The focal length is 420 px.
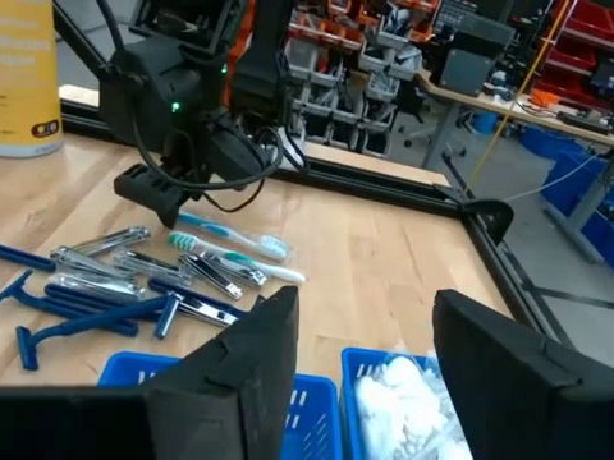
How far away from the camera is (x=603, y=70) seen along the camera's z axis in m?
3.312

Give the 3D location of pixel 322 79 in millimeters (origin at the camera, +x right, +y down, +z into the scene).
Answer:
(86, -785, 2166)

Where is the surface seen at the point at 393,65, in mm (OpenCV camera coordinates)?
(437, -827, 2069)

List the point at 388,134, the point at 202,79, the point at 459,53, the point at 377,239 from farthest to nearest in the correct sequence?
the point at 388,134 > the point at 459,53 > the point at 377,239 > the point at 202,79

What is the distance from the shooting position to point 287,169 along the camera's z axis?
65.6cm

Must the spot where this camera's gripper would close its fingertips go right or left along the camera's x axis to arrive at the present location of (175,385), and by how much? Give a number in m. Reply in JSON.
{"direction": "left", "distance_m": 0.034}

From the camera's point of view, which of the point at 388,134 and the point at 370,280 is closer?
the point at 370,280

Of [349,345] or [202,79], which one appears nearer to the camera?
[202,79]

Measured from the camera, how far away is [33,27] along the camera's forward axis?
1.553 ft

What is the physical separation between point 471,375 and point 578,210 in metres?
3.425

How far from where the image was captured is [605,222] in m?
2.797

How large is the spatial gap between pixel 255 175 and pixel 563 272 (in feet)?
8.604

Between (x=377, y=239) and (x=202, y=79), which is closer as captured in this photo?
(x=202, y=79)

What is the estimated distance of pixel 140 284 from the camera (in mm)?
399

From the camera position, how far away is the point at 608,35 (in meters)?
3.290

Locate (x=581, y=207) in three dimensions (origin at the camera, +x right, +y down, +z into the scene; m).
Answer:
(1.977, -0.161, 2.882)

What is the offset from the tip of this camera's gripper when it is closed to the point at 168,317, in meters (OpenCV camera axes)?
(-0.134, 0.056, 0.252)

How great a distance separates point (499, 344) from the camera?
0.071 m

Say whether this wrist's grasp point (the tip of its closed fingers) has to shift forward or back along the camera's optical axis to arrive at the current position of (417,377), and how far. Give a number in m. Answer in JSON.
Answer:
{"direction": "forward", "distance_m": 0.191}

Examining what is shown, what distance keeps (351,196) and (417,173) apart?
0.649ft

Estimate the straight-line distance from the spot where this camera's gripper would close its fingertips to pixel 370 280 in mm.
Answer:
393

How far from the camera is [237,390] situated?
0.190 feet

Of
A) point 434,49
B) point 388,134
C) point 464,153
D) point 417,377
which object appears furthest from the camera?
point 464,153

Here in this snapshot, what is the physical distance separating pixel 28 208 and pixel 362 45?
75.41 inches

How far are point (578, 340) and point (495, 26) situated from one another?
165.1 cm

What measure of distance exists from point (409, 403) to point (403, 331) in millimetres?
162

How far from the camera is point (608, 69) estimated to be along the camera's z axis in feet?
10.862
